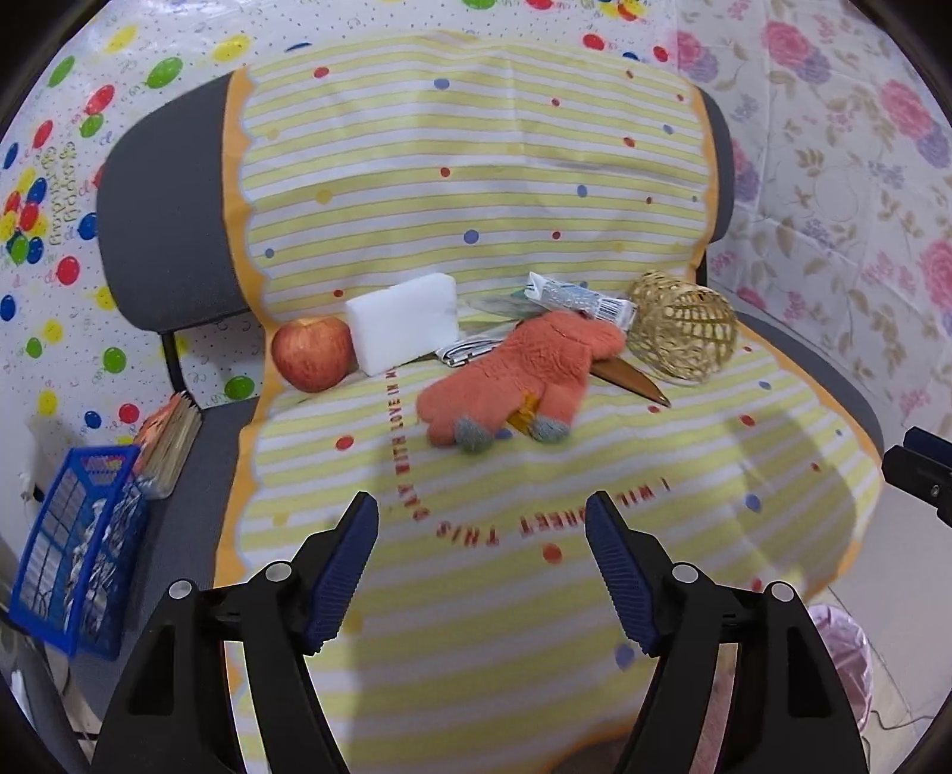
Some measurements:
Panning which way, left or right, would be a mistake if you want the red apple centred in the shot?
Right.
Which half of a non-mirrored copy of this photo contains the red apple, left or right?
Left.
